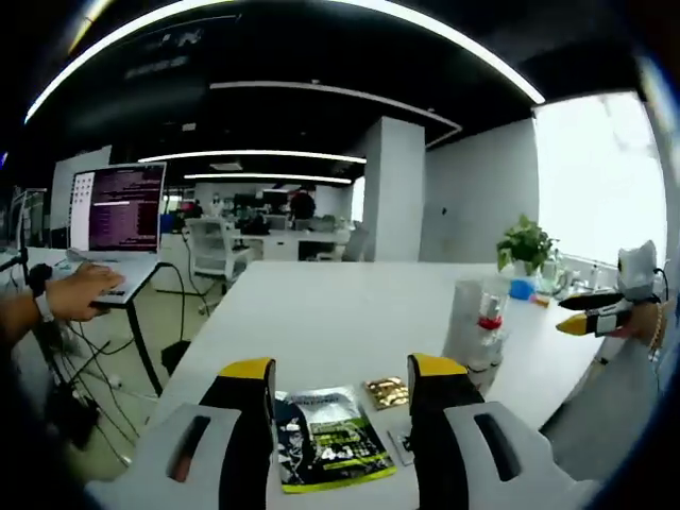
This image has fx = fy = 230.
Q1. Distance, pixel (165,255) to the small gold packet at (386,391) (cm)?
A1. roughly 277.0 cm

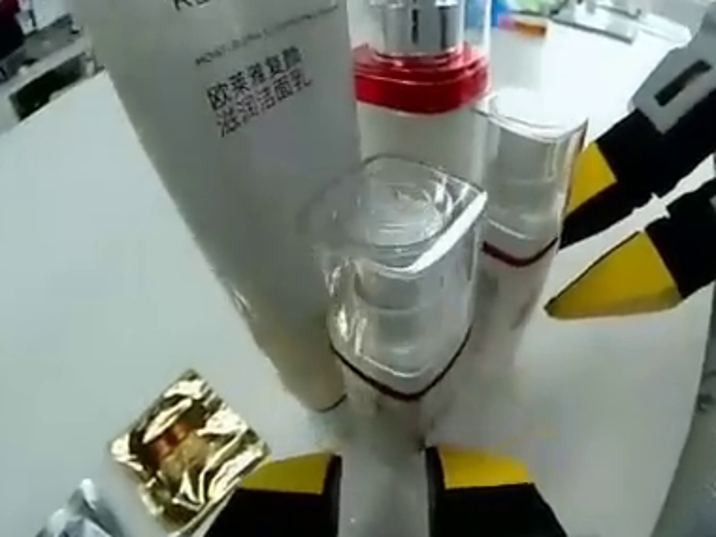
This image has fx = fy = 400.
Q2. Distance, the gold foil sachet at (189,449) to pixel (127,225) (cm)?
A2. roughly 19.9 cm

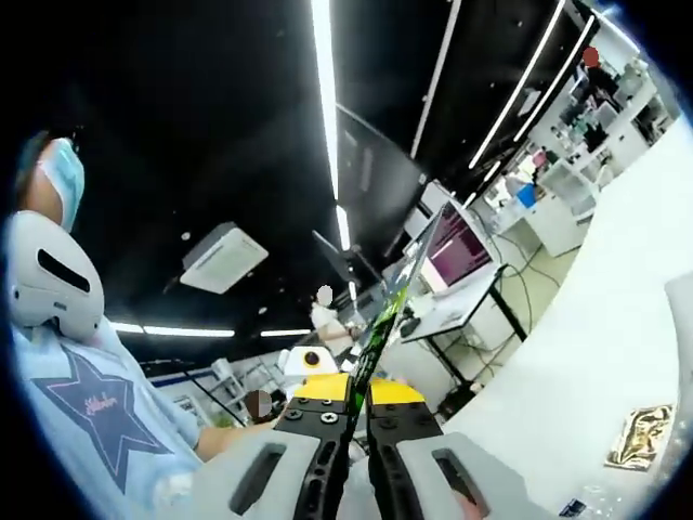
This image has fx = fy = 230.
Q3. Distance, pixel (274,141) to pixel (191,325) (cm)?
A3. roughly 342.9 cm

